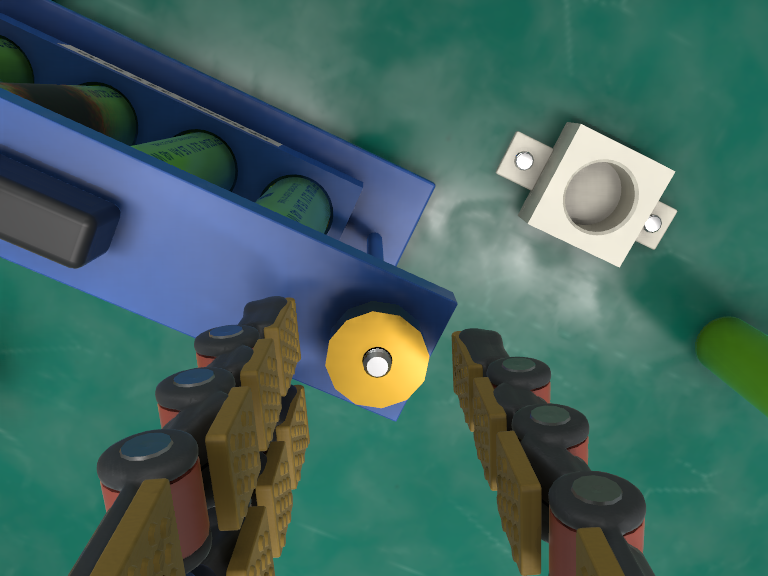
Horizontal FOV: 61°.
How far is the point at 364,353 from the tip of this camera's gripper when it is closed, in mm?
24

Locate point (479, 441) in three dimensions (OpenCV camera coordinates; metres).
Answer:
(0.021, 0.034, 0.147)

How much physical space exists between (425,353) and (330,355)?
0.089 feet

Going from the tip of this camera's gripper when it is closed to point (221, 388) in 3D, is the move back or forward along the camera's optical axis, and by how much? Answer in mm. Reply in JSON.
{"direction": "back", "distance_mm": 44}

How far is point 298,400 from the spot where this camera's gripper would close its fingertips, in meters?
0.025

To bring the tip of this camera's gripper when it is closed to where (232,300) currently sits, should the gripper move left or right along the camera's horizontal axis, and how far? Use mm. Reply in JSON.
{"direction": "left", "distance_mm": 44}

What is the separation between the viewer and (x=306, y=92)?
1.098 feet

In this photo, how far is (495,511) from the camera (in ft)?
1.331

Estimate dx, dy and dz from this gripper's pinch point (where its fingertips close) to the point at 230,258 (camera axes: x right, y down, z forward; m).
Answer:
(-0.044, -0.036, 0.027)

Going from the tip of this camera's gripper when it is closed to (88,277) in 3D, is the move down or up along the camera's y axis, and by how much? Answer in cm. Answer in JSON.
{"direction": "up", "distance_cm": 3.1}

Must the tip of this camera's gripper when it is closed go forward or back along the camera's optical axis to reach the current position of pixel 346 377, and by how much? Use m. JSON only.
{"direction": "forward", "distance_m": 0.023}

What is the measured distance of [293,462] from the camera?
0.166 metres

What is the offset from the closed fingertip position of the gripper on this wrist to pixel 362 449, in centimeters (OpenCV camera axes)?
(-1.1, 6.9, 22.5)

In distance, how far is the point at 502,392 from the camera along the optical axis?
0.143 meters

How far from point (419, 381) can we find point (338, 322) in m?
0.029

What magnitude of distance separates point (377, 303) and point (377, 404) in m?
0.030

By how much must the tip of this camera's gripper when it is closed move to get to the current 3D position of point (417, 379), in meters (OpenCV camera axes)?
(0.011, -0.001, 0.024)

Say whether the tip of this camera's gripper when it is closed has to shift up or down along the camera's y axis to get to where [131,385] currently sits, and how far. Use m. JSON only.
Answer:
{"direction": "down", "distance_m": 0.028}

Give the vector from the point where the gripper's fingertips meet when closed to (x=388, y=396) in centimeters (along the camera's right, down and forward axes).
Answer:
(0.3, 0.4, 2.5)

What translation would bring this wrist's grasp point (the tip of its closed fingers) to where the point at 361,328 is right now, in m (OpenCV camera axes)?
(-0.005, -0.016, 0.019)
